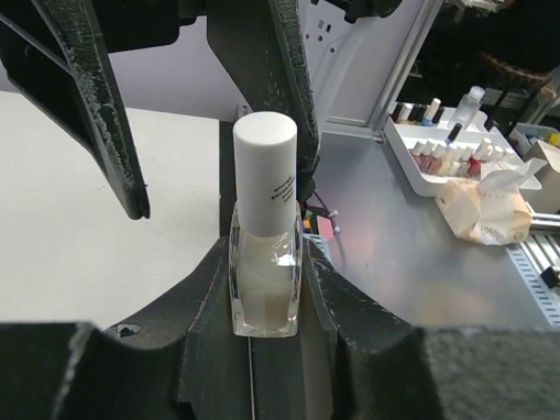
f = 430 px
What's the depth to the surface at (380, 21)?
approximately 77.4 cm
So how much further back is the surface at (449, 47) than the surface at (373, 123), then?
approximately 111.3 cm
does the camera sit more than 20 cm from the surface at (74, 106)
no
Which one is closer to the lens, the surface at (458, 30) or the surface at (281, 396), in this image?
the surface at (281, 396)
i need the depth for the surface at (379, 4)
approximately 42.1 cm
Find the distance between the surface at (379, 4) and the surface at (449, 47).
approximately 185.4 cm
